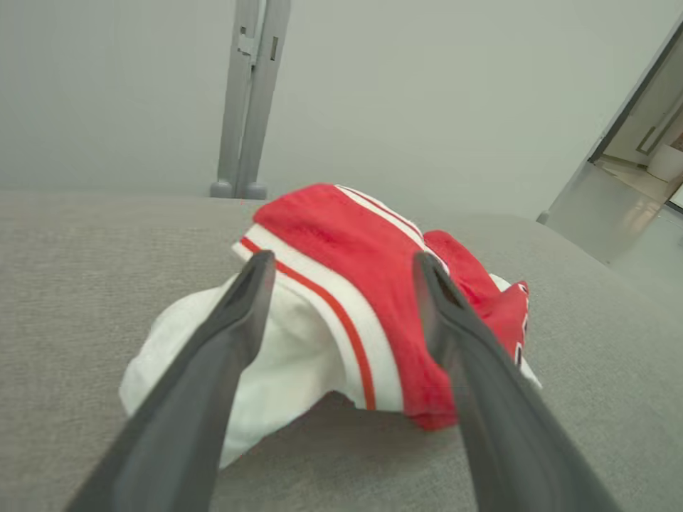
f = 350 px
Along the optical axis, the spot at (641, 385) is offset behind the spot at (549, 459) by 27.7 cm.
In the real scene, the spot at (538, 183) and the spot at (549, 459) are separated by 112.5 cm, point to point.
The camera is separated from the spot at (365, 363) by 12.7 cm.
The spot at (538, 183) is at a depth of 101.1 cm.
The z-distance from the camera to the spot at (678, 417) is 31.3 cm.
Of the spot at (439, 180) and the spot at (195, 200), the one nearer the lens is the spot at (195, 200).
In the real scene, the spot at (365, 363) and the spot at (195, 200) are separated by 29.2 cm, point to point.
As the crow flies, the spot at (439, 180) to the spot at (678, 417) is 64.1 cm.
